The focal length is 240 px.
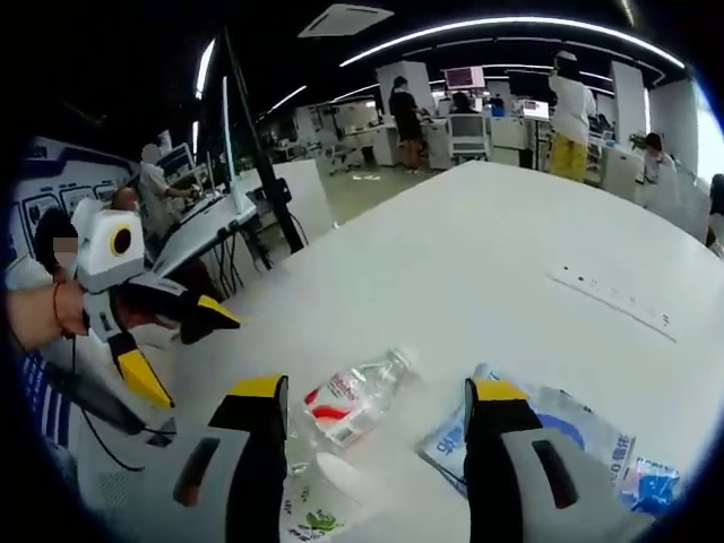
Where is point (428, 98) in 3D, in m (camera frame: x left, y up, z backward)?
(-1.169, 3.769, -3.997)

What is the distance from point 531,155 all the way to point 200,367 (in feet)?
14.228

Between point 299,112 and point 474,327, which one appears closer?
point 474,327

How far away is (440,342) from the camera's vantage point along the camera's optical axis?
26.5cm

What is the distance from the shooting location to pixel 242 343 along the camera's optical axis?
326mm

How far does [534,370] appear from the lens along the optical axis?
201 mm

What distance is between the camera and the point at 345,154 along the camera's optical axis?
4.248 metres

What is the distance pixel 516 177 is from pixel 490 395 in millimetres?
793

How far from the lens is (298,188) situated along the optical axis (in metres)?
1.811

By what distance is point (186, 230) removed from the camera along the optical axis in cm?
46.0

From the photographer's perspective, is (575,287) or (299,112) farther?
(299,112)

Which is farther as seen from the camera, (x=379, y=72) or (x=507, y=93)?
(x=379, y=72)

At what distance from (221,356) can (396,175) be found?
11.616ft

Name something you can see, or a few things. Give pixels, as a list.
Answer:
- smaller bright blue wrapper (649,485)

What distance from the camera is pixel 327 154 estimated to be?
4.332 meters

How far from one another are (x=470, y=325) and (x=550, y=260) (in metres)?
0.204

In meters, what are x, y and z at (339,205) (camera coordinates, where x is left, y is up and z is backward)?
(0.414, 0.859, -2.846)

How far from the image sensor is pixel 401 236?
469 mm
